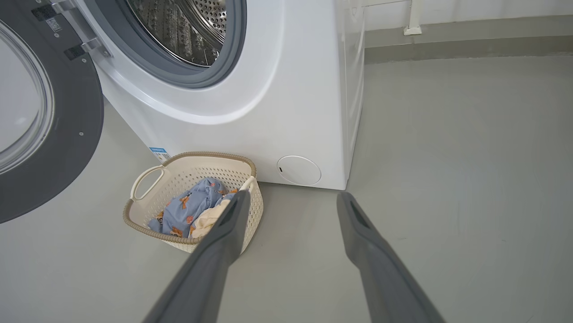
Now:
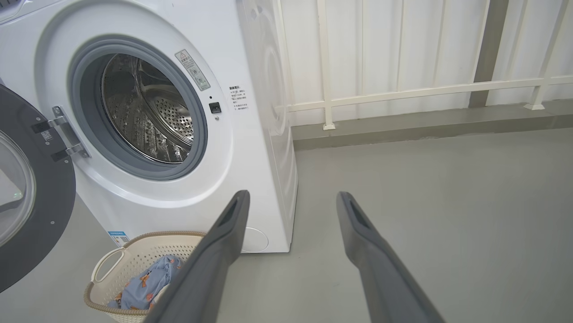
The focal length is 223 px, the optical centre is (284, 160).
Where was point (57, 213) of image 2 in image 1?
[83, 123]
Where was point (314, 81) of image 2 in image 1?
out of view
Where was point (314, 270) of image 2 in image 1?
[376, 215]
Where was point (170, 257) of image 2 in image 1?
[211, 180]
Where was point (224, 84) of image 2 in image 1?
out of view
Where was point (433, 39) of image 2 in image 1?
out of view
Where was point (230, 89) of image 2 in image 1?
out of view
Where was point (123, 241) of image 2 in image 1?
[165, 158]
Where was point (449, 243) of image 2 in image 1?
out of view
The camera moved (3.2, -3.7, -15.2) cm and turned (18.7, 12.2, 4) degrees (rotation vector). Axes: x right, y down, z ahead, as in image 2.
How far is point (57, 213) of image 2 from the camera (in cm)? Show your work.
Same point in image 1: (83, 123)
Lens distortion: too large to triangulate
Depth by eye ≈ 49.8 cm
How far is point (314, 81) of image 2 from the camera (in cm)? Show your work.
Same point in image 1: out of view, so can't triangulate
Depth by eye ≈ 122.8 cm
